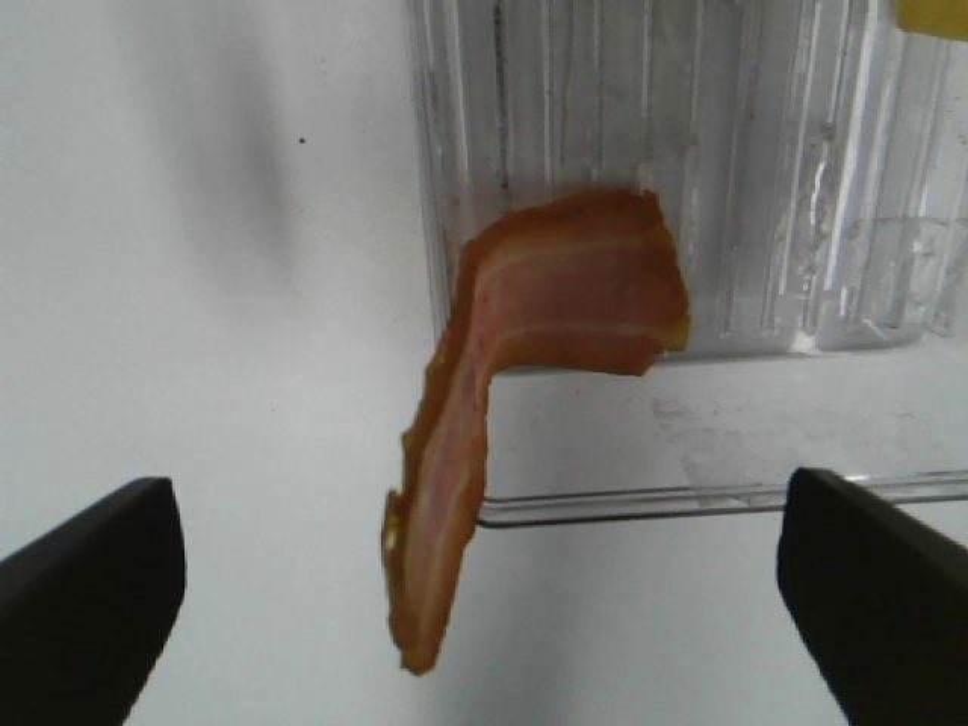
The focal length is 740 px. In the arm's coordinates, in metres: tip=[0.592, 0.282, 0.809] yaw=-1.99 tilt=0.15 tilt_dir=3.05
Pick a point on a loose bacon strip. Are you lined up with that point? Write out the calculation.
Loose bacon strip: pixel (531, 297)
Where the gripper would land: (477, 479)
Error right in the image ≈ 0.016 m
Error up in the image ≈ 0.007 m
Image right, in the arm's axes = (cos(yaw), sin(yaw)) = (cos(-1.99), sin(-1.99)) = (-0.407, -0.913)
Image up, in the arm's axes = (-sin(yaw), cos(yaw)) = (0.913, -0.407)
Move = error right × image right + error up × image up = 0.016 × (-0.407, -0.913) + 0.007 × (0.913, -0.407) = (0.000, -0.017) m
New position = tip + move = (0.592, 0.282) + (0.000, -0.017) = (0.592, 0.265) m
Length of the move = √(0.000² + (-0.017)²) = 0.017 m
Lined up (within 0.02 m)? 0.017 < 0.02, so yes
